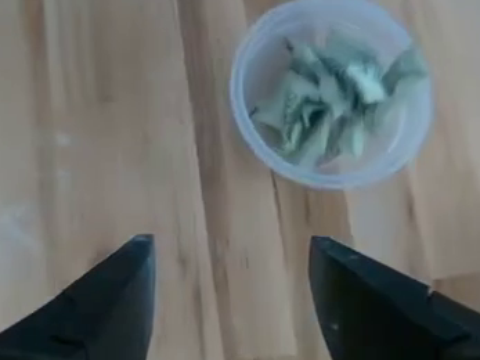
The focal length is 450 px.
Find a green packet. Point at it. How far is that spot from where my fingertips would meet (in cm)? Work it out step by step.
Where the fingertips would meet: at (236, 252), depth ~ 10.9 cm
Green packet: at (340, 96), depth ~ 25.5 cm
Ahead = object depth - fingertip depth = 25.5 - 10.9 = 14.6 cm
Right of the fingertips ~ 7.4 cm
Down from the fingertips ~ -6.4 cm
Total distance = sqrt(ahead**2 + right**2 + down**2) = sqrt(14.6**2 + 7.4**2 + (-6.4)**2) = 17.6 cm
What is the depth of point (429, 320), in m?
0.065
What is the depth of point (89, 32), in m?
0.295
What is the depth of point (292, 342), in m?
0.262
